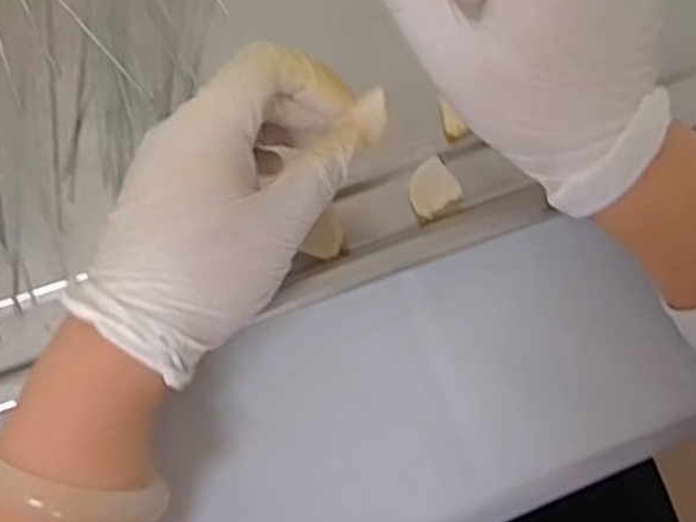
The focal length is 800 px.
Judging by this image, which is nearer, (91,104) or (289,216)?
(289,216)

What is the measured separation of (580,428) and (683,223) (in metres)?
0.118

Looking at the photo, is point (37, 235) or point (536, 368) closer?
point (536, 368)

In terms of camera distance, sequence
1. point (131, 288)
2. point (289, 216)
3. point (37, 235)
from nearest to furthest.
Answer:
point (131, 288), point (289, 216), point (37, 235)

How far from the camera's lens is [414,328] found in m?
0.375

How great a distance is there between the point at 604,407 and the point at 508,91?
0.165 m

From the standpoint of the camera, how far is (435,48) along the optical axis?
0.291 meters

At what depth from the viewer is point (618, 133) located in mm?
282

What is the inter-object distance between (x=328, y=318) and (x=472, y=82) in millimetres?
134

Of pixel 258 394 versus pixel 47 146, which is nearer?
pixel 258 394

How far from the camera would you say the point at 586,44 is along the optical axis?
0.275 metres

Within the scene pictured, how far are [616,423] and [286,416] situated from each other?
15.3 centimetres

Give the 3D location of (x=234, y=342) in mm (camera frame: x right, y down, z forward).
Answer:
(-52, 37, 367)

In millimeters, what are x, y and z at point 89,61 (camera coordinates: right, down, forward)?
(-137, -106, 432)

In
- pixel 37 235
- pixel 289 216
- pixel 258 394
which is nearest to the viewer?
pixel 289 216

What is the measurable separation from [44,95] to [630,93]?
302mm

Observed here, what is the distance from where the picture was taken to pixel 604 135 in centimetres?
28.1

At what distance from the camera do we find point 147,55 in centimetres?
43.1

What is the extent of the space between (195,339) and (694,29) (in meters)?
0.315

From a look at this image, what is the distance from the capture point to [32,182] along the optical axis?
41.7 cm

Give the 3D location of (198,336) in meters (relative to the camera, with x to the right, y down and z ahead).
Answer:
(-0.053, 0.027, 0.287)

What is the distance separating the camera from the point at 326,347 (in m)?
0.373

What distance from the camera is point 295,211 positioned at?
31.0 cm
